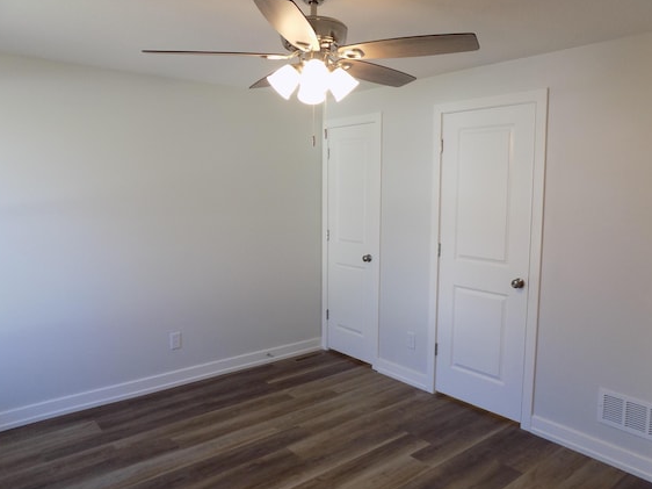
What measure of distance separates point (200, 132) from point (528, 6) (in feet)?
8.10

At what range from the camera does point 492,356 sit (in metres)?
3.21

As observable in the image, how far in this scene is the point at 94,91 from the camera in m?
3.26

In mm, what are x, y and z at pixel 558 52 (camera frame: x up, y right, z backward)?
(1090, 1326, -2743)

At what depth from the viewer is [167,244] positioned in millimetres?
3655

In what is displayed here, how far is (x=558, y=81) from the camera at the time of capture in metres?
2.76

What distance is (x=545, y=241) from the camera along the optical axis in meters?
2.86

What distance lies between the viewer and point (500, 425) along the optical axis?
3102mm

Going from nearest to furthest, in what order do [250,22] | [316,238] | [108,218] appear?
[250,22]
[108,218]
[316,238]

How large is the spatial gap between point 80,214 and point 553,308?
10.00 feet

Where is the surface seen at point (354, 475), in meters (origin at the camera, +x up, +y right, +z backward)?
(-1.22, 0.15, -2.59)

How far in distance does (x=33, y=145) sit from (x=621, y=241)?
3.46m

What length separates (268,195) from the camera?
13.6ft

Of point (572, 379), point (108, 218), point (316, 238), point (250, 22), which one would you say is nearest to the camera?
point (250, 22)

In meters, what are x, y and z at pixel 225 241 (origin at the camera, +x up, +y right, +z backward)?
(0.03, -0.80, -3.94)

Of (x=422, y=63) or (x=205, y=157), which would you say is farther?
(x=205, y=157)

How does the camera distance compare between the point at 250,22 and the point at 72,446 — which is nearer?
the point at 250,22

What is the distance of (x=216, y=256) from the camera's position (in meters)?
3.90

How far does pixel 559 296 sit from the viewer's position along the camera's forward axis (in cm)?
282

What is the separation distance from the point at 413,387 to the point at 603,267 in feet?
5.53

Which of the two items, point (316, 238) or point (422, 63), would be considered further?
point (316, 238)

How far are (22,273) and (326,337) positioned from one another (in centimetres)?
247

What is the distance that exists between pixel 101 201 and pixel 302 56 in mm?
2083
